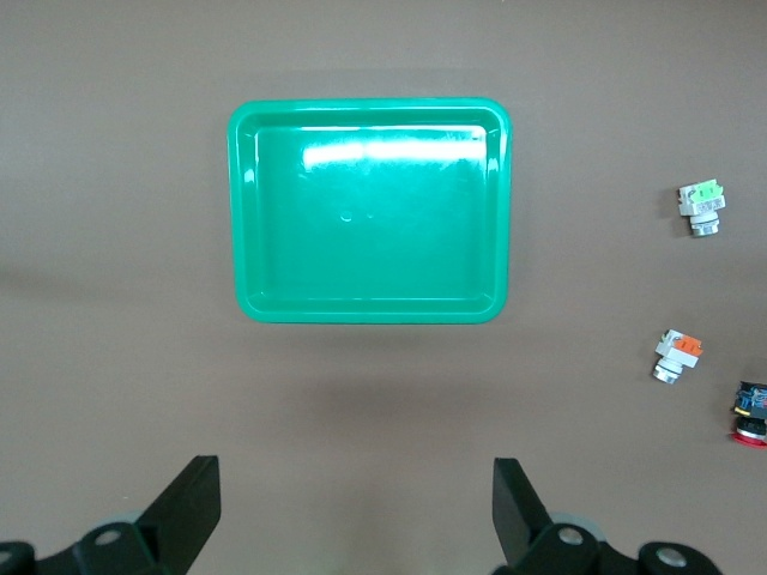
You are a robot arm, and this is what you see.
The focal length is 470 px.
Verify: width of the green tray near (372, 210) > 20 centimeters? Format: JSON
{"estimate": true}
